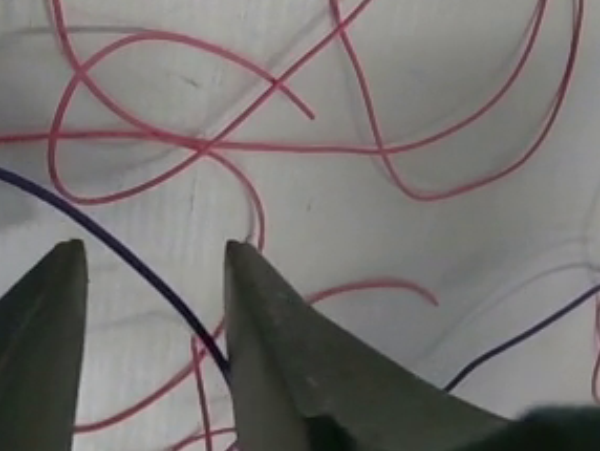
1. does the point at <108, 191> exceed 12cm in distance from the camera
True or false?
true
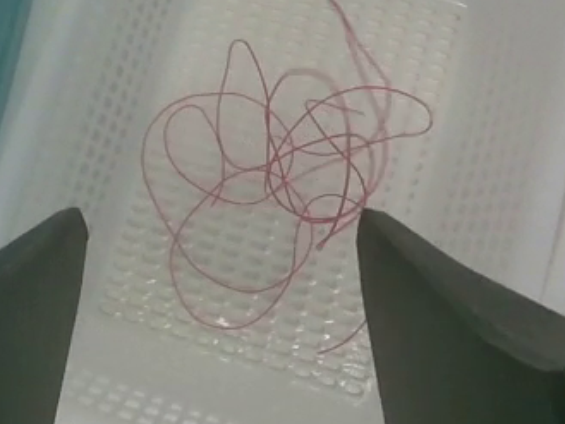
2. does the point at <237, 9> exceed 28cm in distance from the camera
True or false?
true
